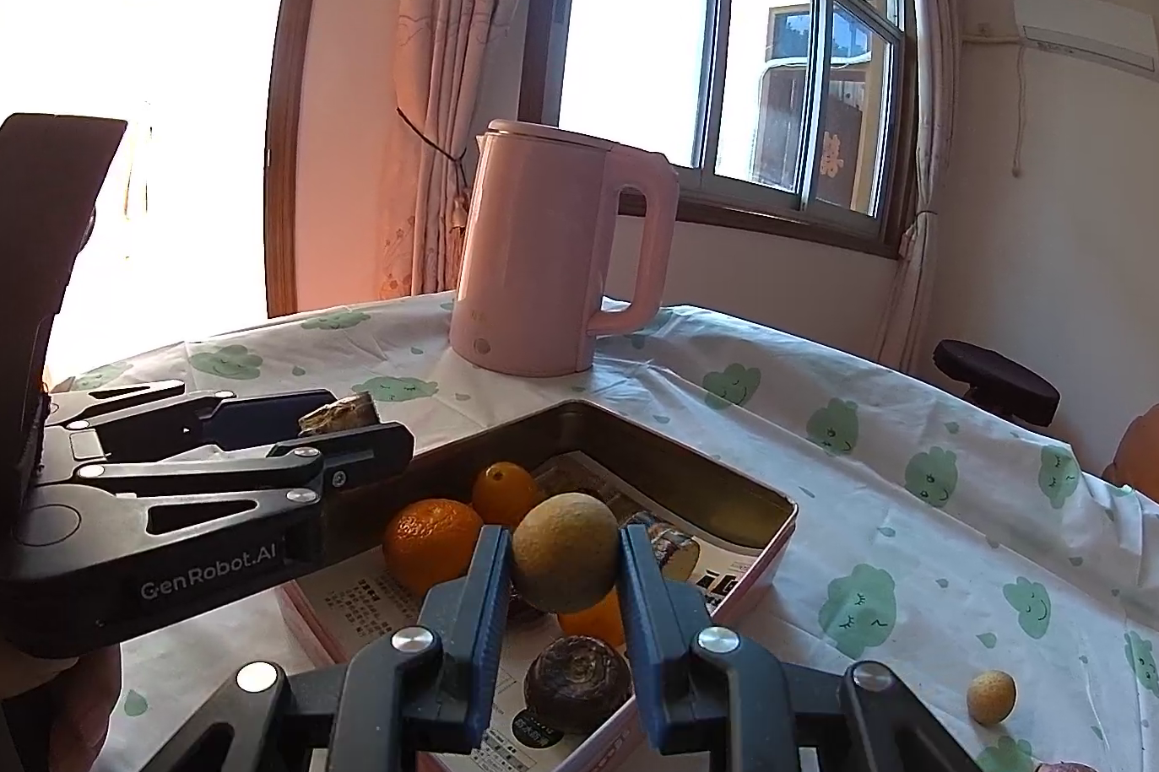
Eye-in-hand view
Would the pink kettle need a longer hook than the fruit @ 563,547 to pull it in to the camera? -> yes
Is the statement that the fruit @ 563,547 outsizes the pink kettle in real life untrue? -> yes
Should the robot plan a narrower path for the pink kettle than for the fruit @ 563,547? -> no
Reading the image line by line, starting at the top like a page of text, which of the fruit @ 563,547 or the pink kettle comes earlier? -> the pink kettle
